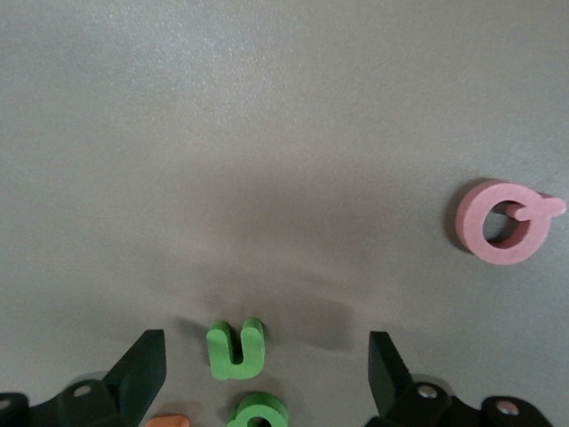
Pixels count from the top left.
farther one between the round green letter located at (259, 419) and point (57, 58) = The round green letter located at (259, 419)
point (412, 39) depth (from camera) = 13.7 cm
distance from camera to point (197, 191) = 15.2 cm
